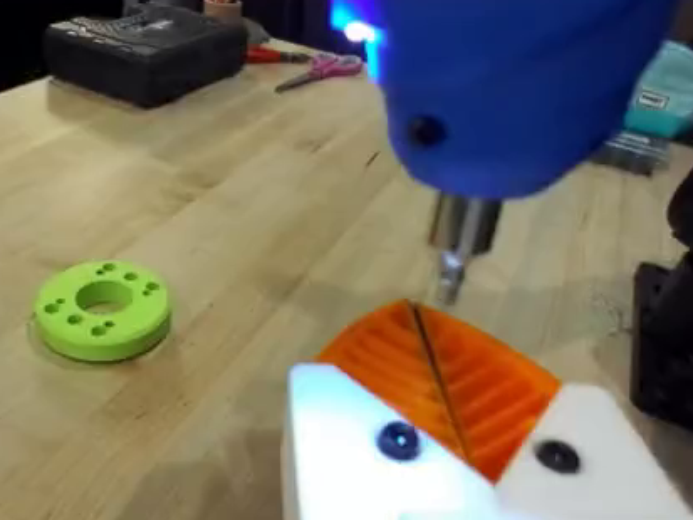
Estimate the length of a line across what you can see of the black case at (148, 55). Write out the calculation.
Actual size ≈ 26.3 cm
Edge pixels: (52, 75), (246, 35)
Apparent size = sqrt((246 - 52)^2 + (75 - 35)^2) = 198 px
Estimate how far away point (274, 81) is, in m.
0.850
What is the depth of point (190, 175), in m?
0.602
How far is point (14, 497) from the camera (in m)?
0.308
